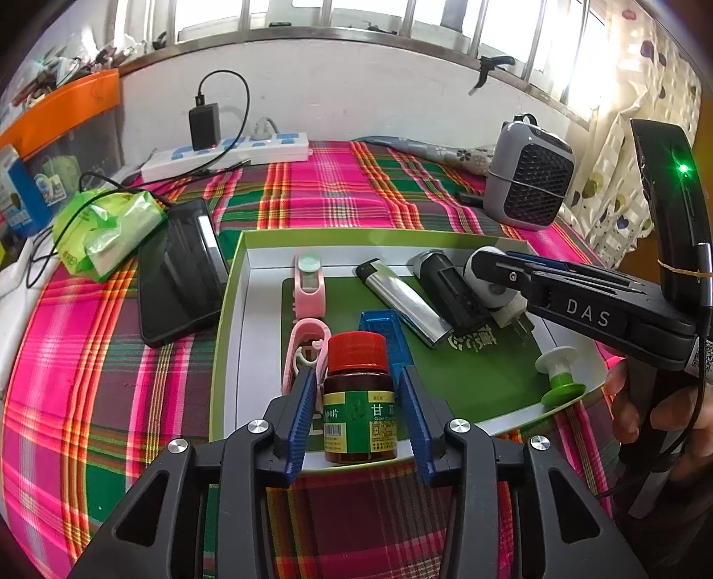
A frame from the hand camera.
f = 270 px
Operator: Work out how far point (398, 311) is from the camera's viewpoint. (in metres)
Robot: The depth is 0.176 meters.
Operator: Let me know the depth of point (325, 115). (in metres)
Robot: Looks like 0.397 meters.
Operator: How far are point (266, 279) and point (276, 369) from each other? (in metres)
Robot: Around 0.071 meters, point to point.
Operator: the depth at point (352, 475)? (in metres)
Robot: Its depth is about 0.115 meters.
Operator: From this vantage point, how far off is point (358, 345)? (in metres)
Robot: Point (358, 345) sits about 0.117 meters away.
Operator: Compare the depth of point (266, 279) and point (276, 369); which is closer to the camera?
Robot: It's point (276, 369).
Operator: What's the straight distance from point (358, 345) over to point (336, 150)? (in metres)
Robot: Best guess: 0.376 meters.
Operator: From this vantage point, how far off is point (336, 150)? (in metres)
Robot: I'd say 0.387 meters.
